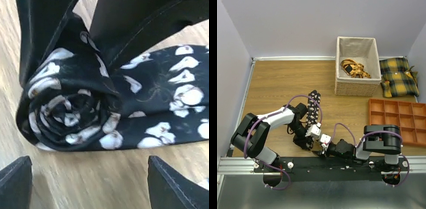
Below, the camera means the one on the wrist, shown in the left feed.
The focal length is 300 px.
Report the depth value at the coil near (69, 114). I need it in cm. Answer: around 14.2 cm
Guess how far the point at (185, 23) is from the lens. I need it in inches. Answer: around 4.6 in
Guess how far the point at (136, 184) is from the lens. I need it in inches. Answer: around 6.2 in
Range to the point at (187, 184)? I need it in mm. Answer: around 103 mm
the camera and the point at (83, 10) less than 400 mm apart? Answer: yes
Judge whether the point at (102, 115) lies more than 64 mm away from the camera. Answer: yes
